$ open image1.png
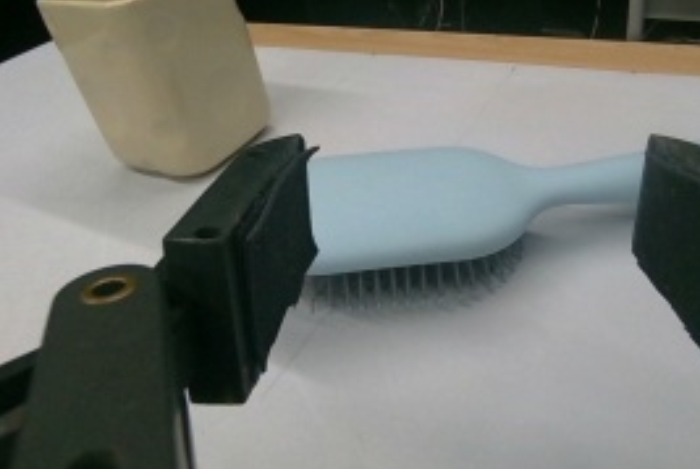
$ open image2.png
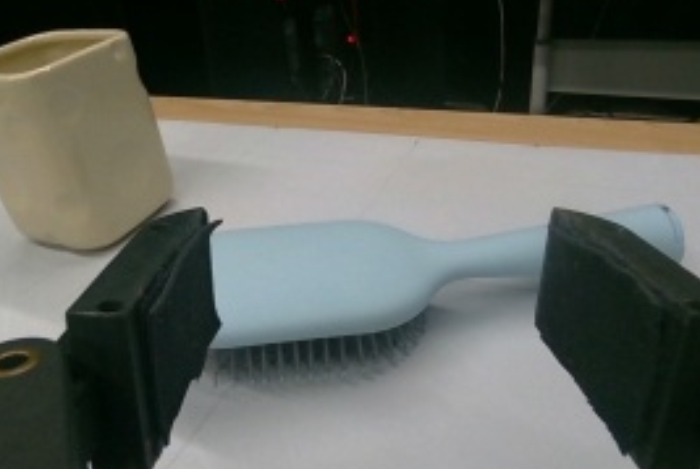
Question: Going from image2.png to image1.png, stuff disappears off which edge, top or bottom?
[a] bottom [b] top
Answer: [b]

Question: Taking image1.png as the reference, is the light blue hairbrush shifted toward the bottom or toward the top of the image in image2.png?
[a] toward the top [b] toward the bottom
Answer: [b]

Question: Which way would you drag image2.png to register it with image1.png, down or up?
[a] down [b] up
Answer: [b]

